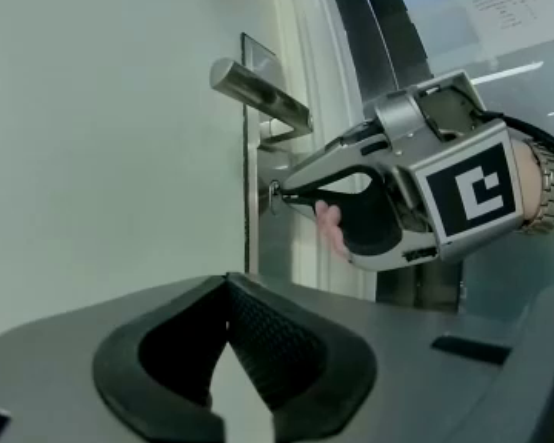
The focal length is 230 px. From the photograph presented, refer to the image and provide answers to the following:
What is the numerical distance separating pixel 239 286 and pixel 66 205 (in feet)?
0.376

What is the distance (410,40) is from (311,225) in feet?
2.163

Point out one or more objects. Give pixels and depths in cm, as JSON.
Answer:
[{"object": "door handle", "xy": [257, 91], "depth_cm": 14.7}]

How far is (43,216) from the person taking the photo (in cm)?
9.6

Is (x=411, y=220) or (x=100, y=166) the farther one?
(x=411, y=220)

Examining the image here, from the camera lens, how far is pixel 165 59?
0.488 feet

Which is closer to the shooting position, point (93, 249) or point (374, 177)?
point (93, 249)

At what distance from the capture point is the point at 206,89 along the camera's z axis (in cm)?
18.7

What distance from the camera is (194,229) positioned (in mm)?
186

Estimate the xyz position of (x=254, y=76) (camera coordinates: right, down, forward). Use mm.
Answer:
(-12, -100, 140)

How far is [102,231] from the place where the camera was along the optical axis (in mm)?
126

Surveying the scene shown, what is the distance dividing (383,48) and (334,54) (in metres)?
0.355

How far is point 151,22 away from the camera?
132 mm

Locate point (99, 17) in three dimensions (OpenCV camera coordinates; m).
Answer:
(-0.129, -0.150, 0.097)

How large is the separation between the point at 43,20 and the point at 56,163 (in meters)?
0.107

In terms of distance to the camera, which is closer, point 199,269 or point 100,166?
point 100,166

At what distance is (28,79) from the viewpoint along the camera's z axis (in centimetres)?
7.2

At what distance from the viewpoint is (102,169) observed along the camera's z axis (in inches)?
4.81
